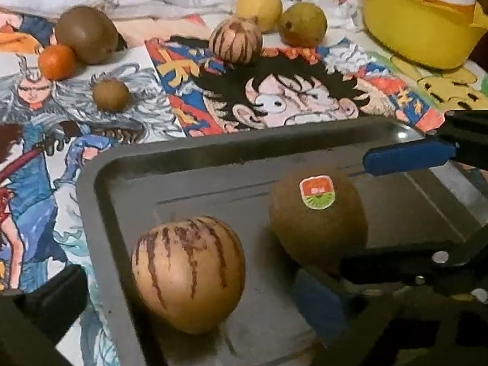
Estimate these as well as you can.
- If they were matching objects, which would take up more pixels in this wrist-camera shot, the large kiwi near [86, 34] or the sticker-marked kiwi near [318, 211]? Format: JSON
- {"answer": "the sticker-marked kiwi"}
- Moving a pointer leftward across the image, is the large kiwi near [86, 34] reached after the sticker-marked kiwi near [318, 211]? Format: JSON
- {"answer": "yes"}
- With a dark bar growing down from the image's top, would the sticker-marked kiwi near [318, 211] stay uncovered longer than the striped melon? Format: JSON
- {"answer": "no"}
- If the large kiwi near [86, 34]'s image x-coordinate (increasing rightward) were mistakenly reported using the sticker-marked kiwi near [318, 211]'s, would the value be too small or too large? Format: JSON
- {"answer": "too large"}
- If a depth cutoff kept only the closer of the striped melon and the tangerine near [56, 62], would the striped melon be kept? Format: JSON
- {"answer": "yes"}
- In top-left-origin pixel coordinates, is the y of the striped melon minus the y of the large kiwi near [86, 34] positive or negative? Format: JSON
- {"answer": "positive"}
